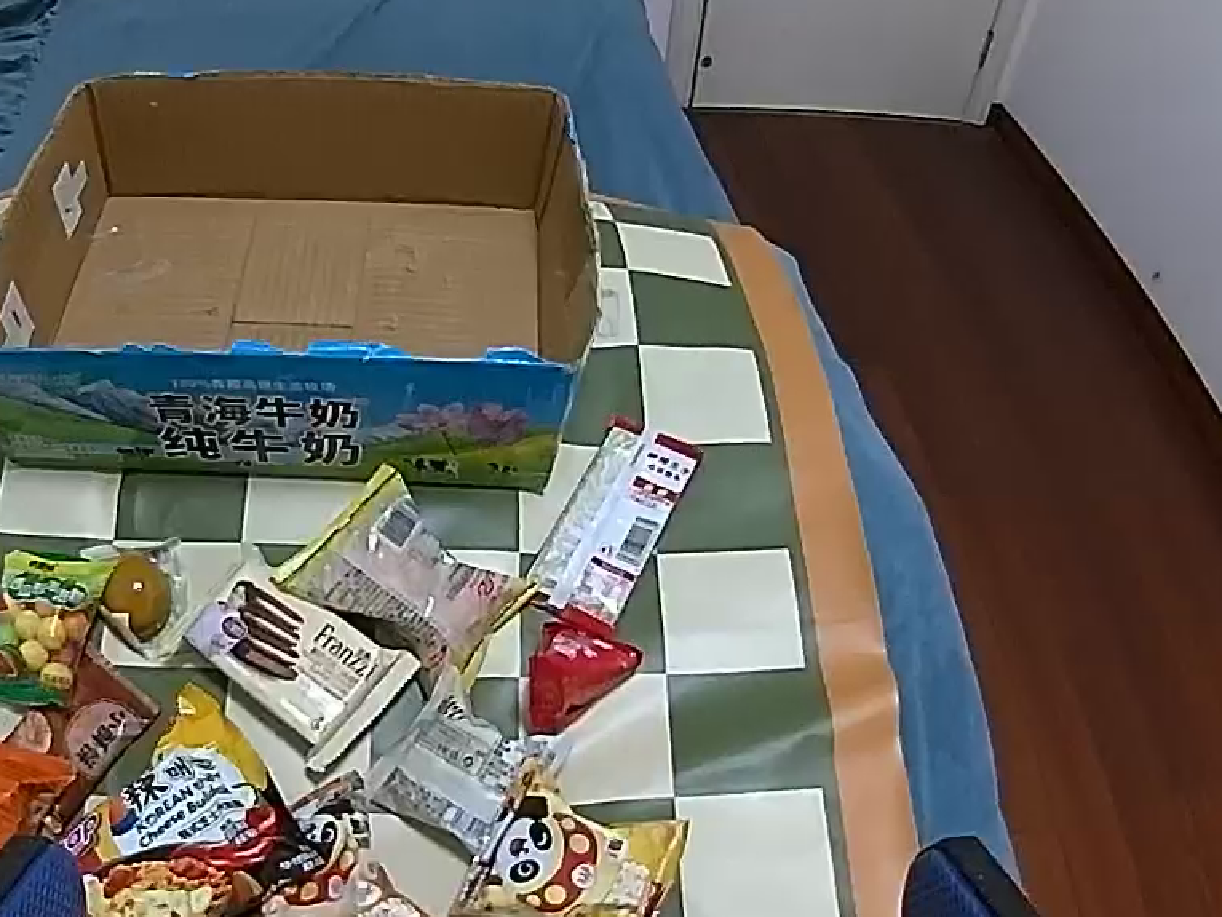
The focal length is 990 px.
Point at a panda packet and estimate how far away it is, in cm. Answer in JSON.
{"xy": [575, 877], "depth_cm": 42.0}
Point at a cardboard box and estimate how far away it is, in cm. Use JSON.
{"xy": [229, 272], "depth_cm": 63.0}
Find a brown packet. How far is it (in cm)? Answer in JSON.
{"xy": [336, 914], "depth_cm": 41.9}
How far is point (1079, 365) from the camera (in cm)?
170.1
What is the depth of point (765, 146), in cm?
206.3
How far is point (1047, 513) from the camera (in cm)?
149.3
